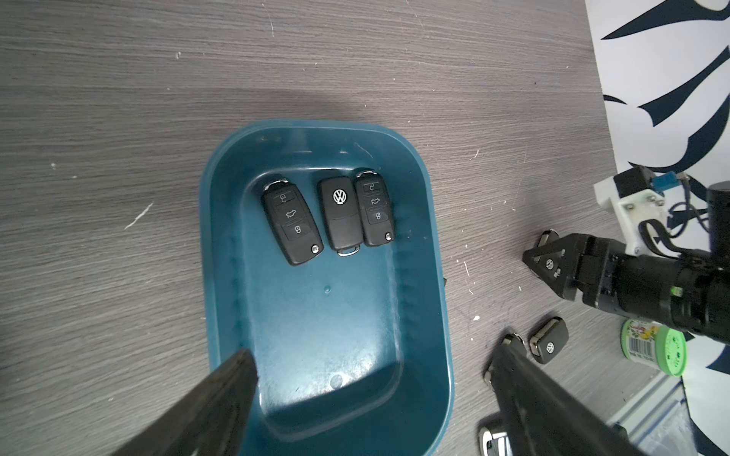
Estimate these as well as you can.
How far do you reckon the surface at (x=165, y=107) is from the surface at (x=516, y=128) (centimeters)? Number only.
Answer:
41.0
Would you say the surface at (x=516, y=128) lies more than 60 cm from where the camera is? Answer yes or no.
Answer:
No.
distance from camera to the surface at (x=165, y=107) (centimeters)? Number only.
Answer:
20.1
Distance from camera: which is greater, the surface at (x=120, y=32) or the surface at (x=210, y=236)?
Answer:
surface at (x=120, y=32)
Which lies at a shorter distance from the camera: the surface at (x=497, y=243) or the surface at (x=220, y=43)?
Answer:
surface at (x=220, y=43)
Could you estimate how far the surface at (x=356, y=325) is from the camera (centimeters)? Number only.
Answer:
24.2
distance from the surface at (x=356, y=325) to the surface at (x=497, y=243) (centimeters)? Number only.
Answer:
21.1
